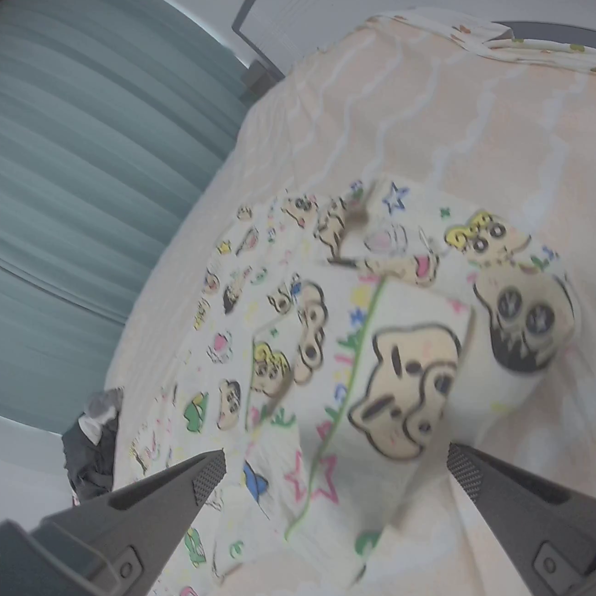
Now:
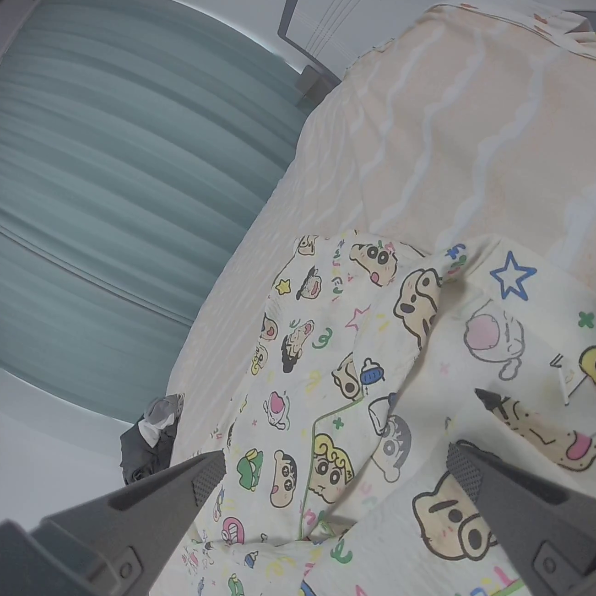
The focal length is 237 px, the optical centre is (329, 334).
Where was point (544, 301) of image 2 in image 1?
[416, 207]
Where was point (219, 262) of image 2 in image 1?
[153, 254]
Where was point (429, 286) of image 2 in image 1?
[337, 209]
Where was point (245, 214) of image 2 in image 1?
[180, 204]
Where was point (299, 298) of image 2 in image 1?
[239, 253]
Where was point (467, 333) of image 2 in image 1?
[367, 240]
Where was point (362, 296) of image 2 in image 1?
[291, 239]
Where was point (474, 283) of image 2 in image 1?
[372, 212]
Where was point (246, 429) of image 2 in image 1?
[191, 377]
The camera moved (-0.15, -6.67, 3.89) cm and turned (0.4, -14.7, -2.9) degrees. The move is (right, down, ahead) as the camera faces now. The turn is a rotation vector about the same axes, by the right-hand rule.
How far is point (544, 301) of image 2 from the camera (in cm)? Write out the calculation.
In image 1: (416, 207)
Lens distortion: too large to triangulate
Estimated depth: about 8.6 cm
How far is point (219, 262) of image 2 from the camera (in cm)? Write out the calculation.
In image 1: (153, 254)
Lens distortion: too large to triangulate
Estimated depth: about 142.5 cm
